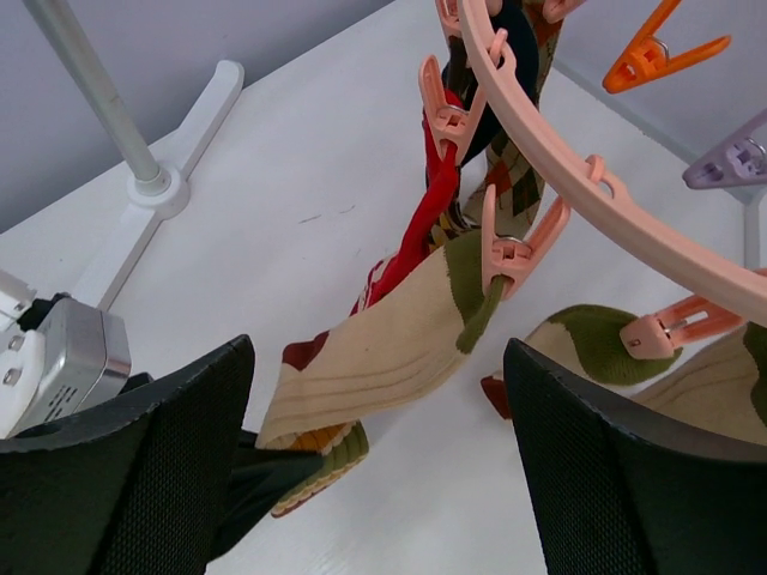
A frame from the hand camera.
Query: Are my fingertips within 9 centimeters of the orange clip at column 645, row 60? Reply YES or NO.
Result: NO
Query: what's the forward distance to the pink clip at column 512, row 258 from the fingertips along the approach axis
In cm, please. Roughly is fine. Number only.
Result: 5
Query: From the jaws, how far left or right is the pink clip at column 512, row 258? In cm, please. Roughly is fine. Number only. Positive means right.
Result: 6
